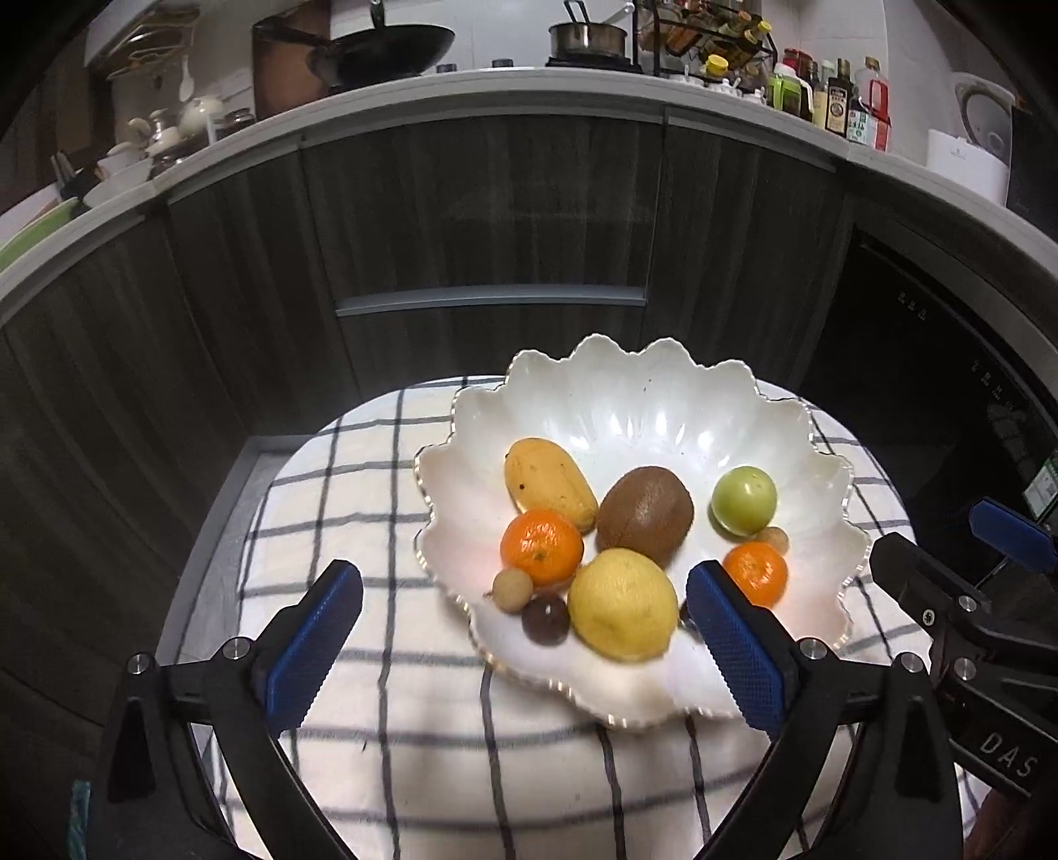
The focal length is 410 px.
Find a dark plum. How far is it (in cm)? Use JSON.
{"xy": [546, 619], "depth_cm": 20.0}
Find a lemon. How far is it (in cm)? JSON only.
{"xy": [621, 606], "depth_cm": 18.1}
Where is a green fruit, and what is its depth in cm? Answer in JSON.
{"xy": [744, 499], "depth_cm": 23.7}
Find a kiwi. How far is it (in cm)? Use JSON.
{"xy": [645, 513], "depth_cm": 22.4}
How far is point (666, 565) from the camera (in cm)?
24.9
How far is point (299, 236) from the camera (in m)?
0.58
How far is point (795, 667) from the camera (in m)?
0.06
